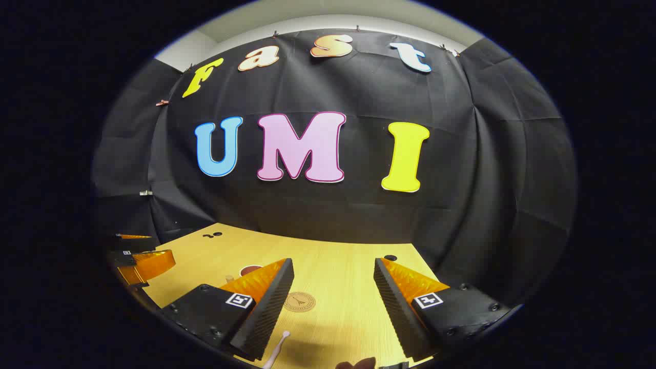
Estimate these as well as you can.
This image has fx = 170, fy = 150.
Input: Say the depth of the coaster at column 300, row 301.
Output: Looks like 0.321 metres.
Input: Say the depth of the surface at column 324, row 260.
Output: Looks like 0.546 metres.
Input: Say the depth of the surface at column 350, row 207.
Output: Looks like 0.671 metres.
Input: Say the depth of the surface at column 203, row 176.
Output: Looks like 0.686 metres.
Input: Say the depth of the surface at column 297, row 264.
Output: Looks like 0.511 metres.
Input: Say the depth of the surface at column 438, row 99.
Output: Looks like 0.491 metres.
